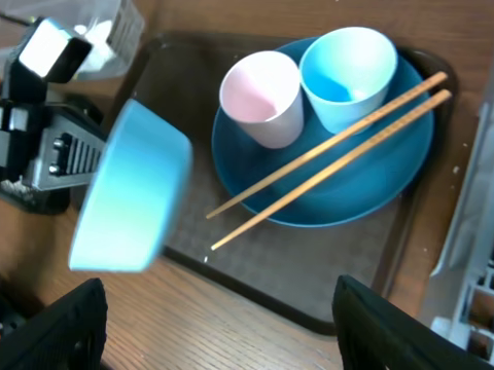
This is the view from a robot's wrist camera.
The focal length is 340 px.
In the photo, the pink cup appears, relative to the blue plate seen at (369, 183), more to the left.
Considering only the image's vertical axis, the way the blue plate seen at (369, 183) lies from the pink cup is down.
